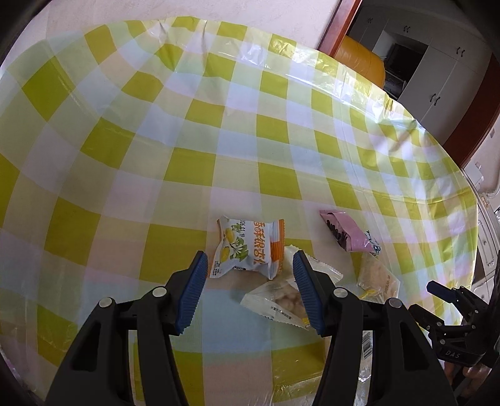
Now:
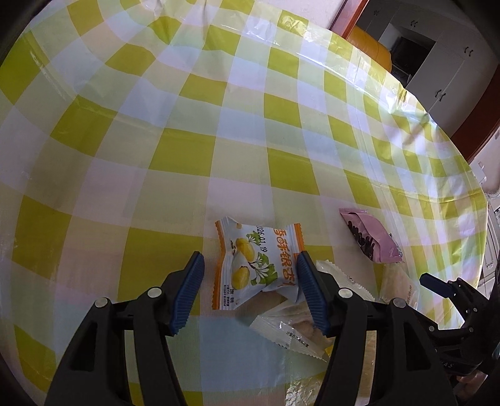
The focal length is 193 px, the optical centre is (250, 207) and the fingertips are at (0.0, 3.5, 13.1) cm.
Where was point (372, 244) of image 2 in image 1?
[346, 237]
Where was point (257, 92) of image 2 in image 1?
[251, 114]
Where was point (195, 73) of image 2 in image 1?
[198, 98]
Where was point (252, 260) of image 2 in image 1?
[232, 242]
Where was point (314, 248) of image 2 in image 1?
[296, 241]
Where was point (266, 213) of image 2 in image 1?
[255, 213]
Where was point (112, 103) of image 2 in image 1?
[131, 126]
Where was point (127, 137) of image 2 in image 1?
[145, 154]
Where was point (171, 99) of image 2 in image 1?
[178, 122]
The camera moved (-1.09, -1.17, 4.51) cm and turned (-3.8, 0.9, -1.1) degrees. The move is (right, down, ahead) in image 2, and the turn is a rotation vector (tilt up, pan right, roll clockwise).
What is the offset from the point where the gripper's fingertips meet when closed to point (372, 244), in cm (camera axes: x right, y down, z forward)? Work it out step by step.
In image 1: (346, 237)
Lens distortion: too large to triangulate
Depth by eye ≈ 14.7 cm
Right of the camera ≈ 11.0 cm
Down from the camera ≈ 3.3 cm
Offset = (right, down, depth) − fingertips = (11.0, 3.3, 14.7) − (0.0, 3.5, 13.1) = (11.0, -0.2, 1.6) cm
Would closing now pinch that exact spot? no
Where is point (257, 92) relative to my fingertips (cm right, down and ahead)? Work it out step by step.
In image 1: (251, 114)
Lens distortion: too large to triangulate
Depth by eye ≈ 24.3 cm
Right of the camera ≈ 1.0 cm
Down from the camera ≈ -16.6 cm
Offset = (right, down, depth) − fingertips = (1.0, -16.6, 24.3) − (0.0, 3.5, 13.1) = (1.0, -20.1, 11.2) cm
Would closing now pinch that exact spot? no
